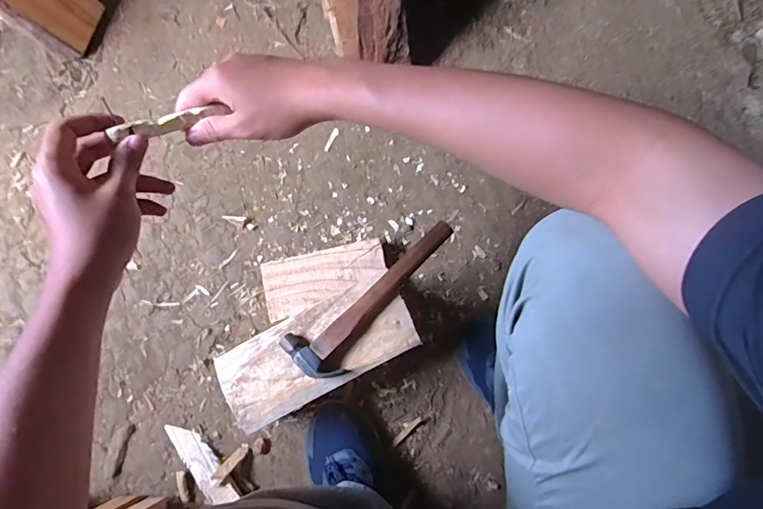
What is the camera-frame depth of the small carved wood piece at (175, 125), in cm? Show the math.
Edge pixels: (108, 137), (231, 110)
Physical size across the view ≈ 11.0 cm
Size in pixels = √((231 − 108)² + (137 − 110)²) = 126 px
Focal length ≈ 450 px
Depth = focal length × physical size / size in pixels = 450 × 11.0 / 126 = 39.3 cm
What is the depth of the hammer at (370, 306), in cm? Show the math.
Edge pixels: (285, 352), (453, 230)
Physical size across the view ≈ 28.3 cm
Size in pixels = √((453 − 285)² + (352 − 230)²) = 208 px
Depth = focal length × physical size / size in pixels = 450 × 28.3 / 208 = 61.2 cm
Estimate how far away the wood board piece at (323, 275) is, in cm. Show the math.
Edge pixels: (264, 293), (386, 266)
Physical size across the view ≈ 20.4 cm
Size in pixels = √((386 − 264)² + (293 − 266)²) = 125 px
Depth = focal length × physical size / size in pixels = 450 × 20.4 / 125 = 73.4 cm
